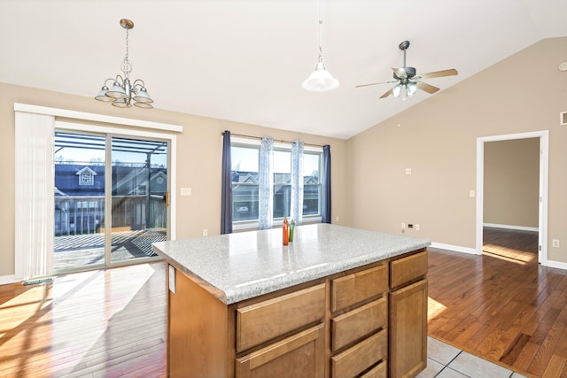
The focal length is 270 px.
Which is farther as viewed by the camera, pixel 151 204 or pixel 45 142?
pixel 151 204

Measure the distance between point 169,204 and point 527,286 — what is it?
5350mm

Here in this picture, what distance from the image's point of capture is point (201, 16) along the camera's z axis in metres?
2.91

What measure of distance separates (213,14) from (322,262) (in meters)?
2.92

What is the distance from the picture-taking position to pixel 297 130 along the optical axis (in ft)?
20.4

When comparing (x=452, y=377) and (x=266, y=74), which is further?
(x=266, y=74)

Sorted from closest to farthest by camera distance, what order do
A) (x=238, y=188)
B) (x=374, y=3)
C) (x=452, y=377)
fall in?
(x=452, y=377) < (x=374, y=3) < (x=238, y=188)

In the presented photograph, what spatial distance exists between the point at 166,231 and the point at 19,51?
2.96 meters

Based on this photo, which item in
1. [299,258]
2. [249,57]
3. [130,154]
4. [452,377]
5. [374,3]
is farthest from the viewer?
[130,154]

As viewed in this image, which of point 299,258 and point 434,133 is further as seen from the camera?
point 434,133

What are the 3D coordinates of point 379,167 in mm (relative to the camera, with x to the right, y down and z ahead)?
(2391, -529, 6672)

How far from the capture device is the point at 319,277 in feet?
4.08

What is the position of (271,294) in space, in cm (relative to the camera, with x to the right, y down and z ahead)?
(-5, 43, 109)

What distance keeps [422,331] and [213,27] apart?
11.7 ft

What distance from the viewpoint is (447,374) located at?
6.17 feet

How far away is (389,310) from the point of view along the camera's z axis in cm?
160

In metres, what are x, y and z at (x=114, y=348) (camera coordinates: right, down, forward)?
(-1.36, 1.28, 2.16)

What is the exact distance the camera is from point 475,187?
5.08 metres

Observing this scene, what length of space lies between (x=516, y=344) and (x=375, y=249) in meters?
1.78

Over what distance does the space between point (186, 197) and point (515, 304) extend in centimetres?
477

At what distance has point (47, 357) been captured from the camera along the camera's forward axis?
2.04 metres

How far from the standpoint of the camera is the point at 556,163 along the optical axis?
14.0 ft

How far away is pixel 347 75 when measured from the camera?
4.44m
